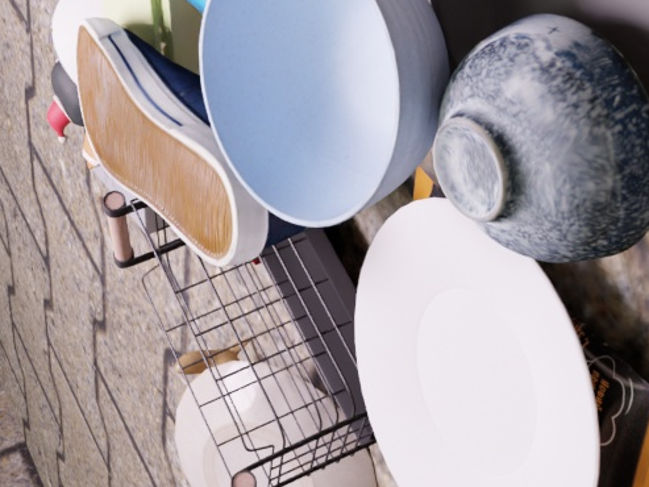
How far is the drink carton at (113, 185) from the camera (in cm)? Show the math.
Opposite edges: (82, 143), (160, 231)
Actual size ≈ 11.5 cm
Size in the image = √((160 - 82)² + (231 - 143)²) = 118 px
Focal length ≈ 1210 px
Distance from the camera = focal length · actual size / size in the image = 1210 · 11.5 / 118 = 117.9 cm
